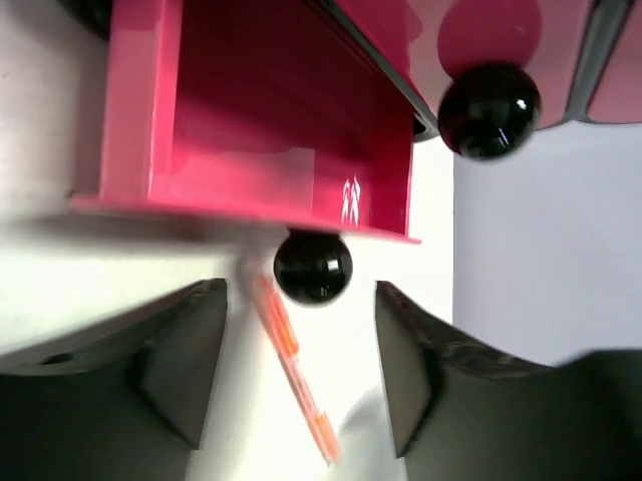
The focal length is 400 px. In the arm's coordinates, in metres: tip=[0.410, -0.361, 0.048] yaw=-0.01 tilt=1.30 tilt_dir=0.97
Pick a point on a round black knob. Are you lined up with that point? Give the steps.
Round black knob: at (489, 109)
Spot straight below the gripper: (299, 288)
Offset right in the image ≈ -0.004 m
Offset up in the image ≈ 0.057 m
Image right, in the arm's axes = (cos(yaw), sin(yaw)) = (cos(-0.01), sin(-0.01)) = (1.000, -0.010)
Image up, in the arm's axes = (-sin(yaw), cos(yaw)) = (0.010, 1.000)
Move = offset right × image right + offset up × image up = -0.004 × (1.000, -0.010) + 0.057 × (0.010, 1.000) = (-0.003, 0.057) m
Target = tip + move = (0.410, -0.361) + (-0.003, 0.057) = (0.407, -0.304) m
Distance to move = √((-0.003)² + 0.057²) = 0.057 m
Lined up (within 0.02 m)? 0.057 ≥ 0.02, so no
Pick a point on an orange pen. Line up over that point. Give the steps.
Orange pen: at (268, 303)
Spot straight below the gripper: (299, 288)
Offset right in the image ≈ 0.021 m (as if seen from straight overhead; perspective puts the point's pixel left of the landing spot)
Offset up in the image ≈ -0.009 m
Image right, in the arm's axes = (cos(yaw), sin(yaw)) = (cos(-0.01), sin(-0.01)) = (1.000, -0.010)
Image up, in the arm's axes = (-sin(yaw), cos(yaw)) = (0.010, 1.000)
Move = offset right × image right + offset up × image up = 0.021 × (1.000, -0.010) + (-0.009) × (0.010, 1.000) = (0.021, -0.009) m
Target = tip + move = (0.410, -0.361) + (0.021, -0.009) = (0.431, -0.370) m
Distance to move = √(0.021² + (-0.009)²) = 0.023 m
Lined up before the move (within 0.02 m)? 0.023 ≥ 0.02, so no
